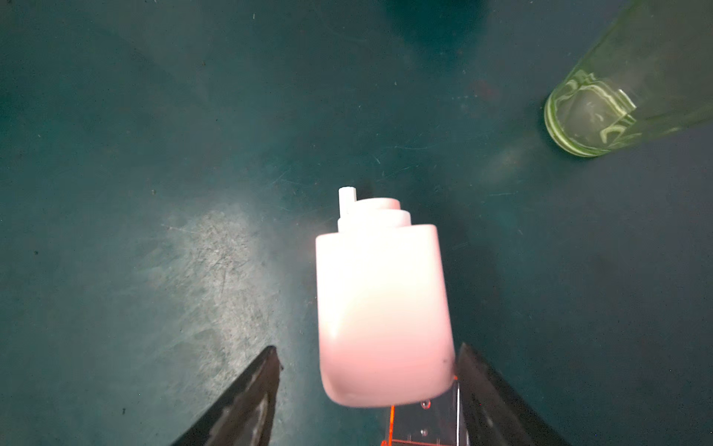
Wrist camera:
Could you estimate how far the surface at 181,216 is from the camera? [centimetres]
18.3

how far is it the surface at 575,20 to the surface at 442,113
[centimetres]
14.4

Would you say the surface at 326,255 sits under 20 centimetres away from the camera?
Yep

